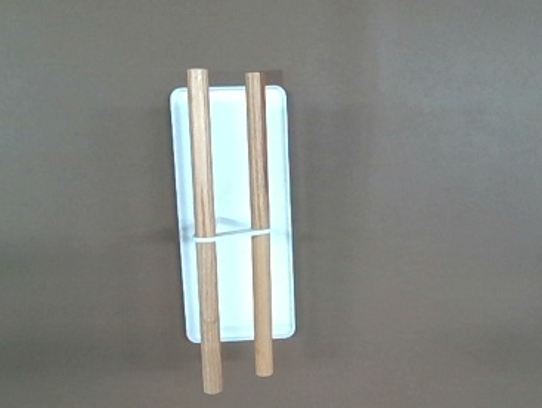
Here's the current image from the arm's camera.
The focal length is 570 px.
The straight-line distance between the rack @ (260, 283) and the surface at (15, 178) is 255 millimeters.
From where the picture was taken, the surface at (15, 178) is about 538 millimeters away.
The Euclidean distance from the surface at (538, 334) to the surface at (355, 241) measures 218 millimeters.
The distance between the lens and the surface at (327, 367) is 563 millimeters.
